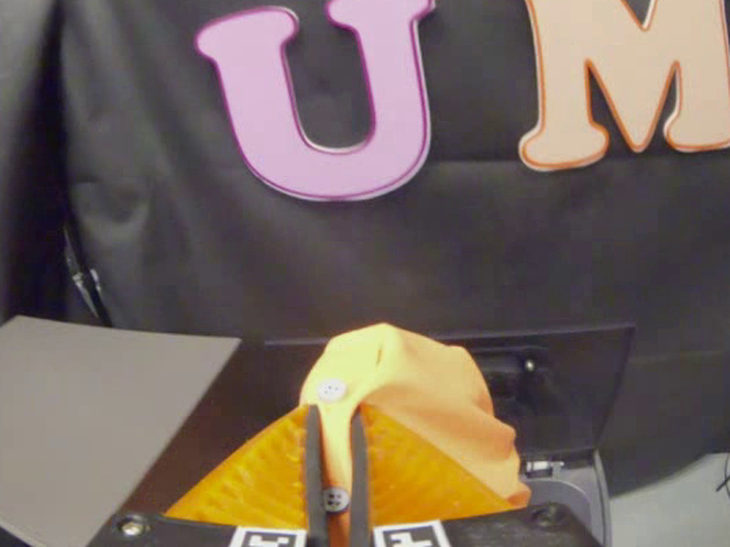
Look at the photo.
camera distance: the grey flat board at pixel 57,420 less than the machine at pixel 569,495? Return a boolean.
true
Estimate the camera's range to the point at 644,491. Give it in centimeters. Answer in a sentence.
Along the camera's viewing axis, the point at 644,491 is 83 cm out.
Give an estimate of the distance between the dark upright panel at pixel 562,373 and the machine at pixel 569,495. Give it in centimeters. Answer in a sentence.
The straight-line distance between the dark upright panel at pixel 562,373 and the machine at pixel 569,495 is 18 cm.
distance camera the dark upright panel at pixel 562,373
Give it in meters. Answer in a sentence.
The dark upright panel at pixel 562,373 is at a depth of 0.39 m.
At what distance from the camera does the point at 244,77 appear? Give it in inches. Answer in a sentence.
In camera coordinates, the point at 244,77 has a depth of 20 in.
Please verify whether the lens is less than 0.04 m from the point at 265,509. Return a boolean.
false
